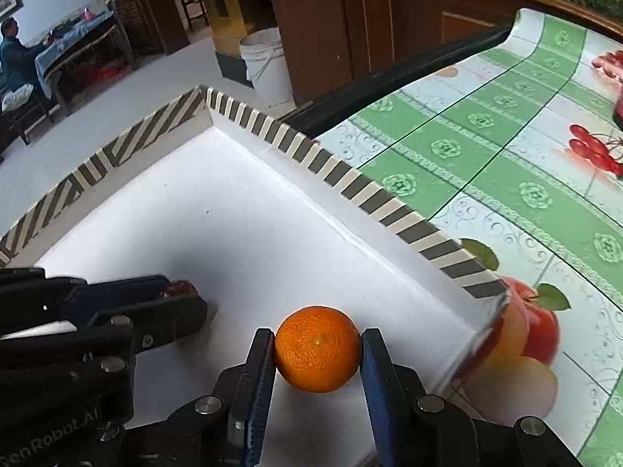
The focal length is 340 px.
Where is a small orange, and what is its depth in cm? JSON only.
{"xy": [317, 349], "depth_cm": 10.8}
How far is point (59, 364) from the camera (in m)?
0.068
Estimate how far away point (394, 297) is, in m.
0.149
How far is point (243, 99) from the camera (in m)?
1.818
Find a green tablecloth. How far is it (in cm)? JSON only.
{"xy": [503, 171], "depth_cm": 19.1}
